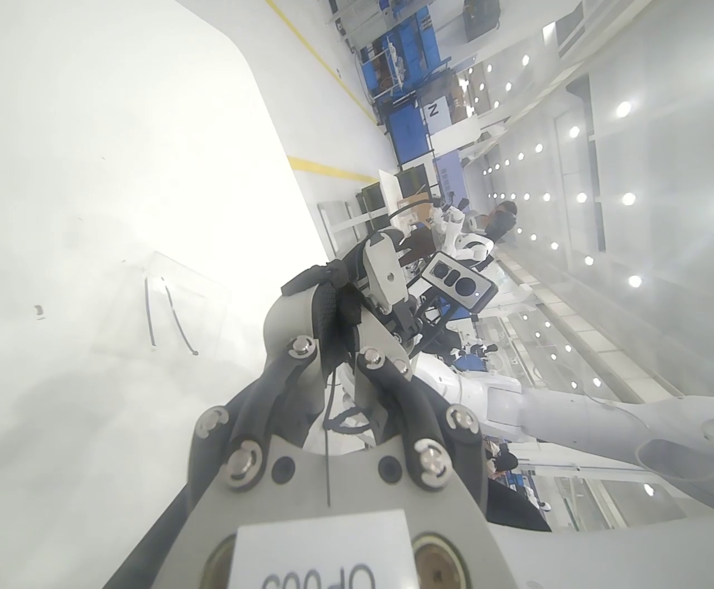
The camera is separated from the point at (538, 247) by 599 centimetres.
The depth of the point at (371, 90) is 504 centimetres.
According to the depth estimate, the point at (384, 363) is 9 centimetres from the camera.
